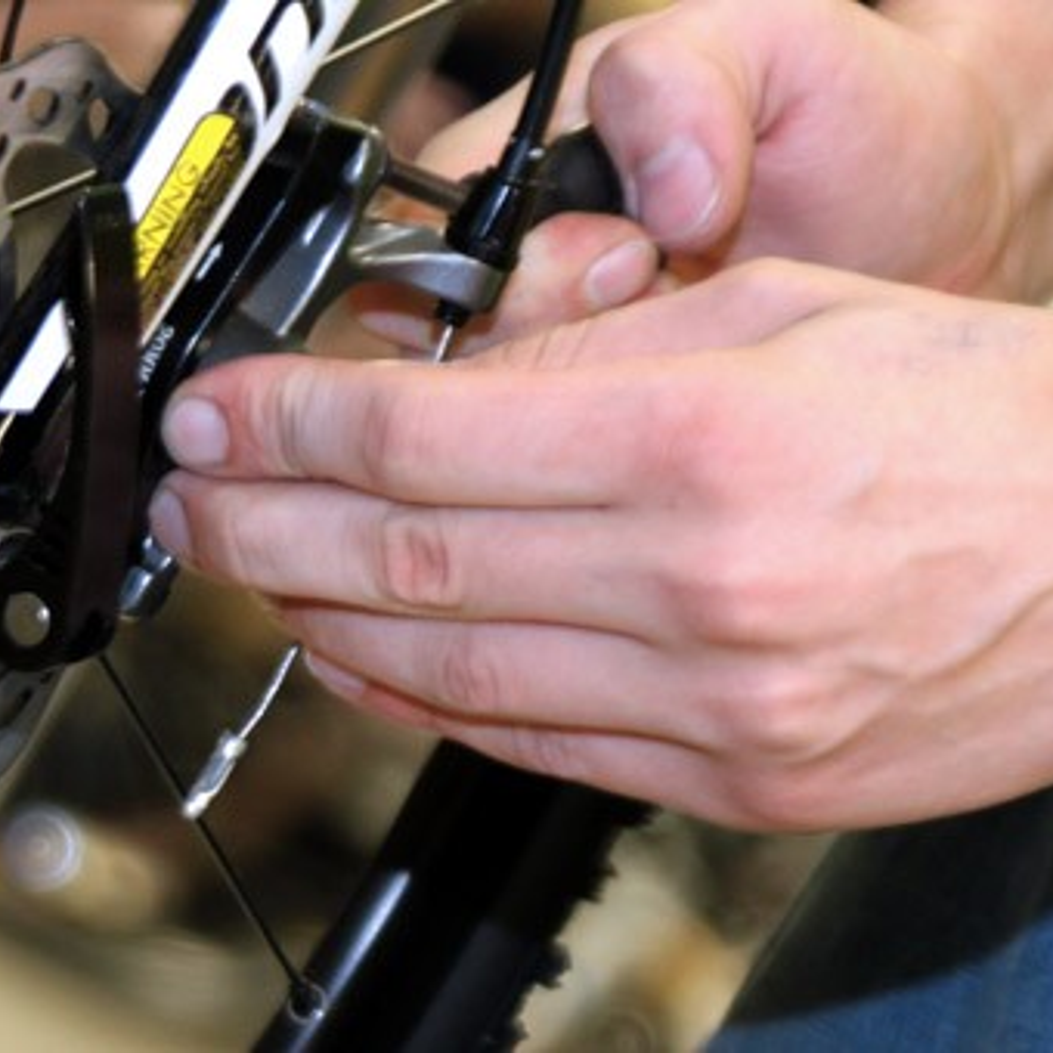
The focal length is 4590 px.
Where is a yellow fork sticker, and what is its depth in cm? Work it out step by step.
Location: (187, 202)
Endpoints: (147, 311), (230, 116)
Apparent size = sqrt((230 - 147)^2 + (311 - 116)^2) = 212 px
True size: about 3.6 cm
Depth = focal length * true size / apparent size = 4590 * 3.6 / 212 = 77.9 cm
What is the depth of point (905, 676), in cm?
73.7
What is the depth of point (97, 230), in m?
0.757
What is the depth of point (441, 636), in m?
0.771
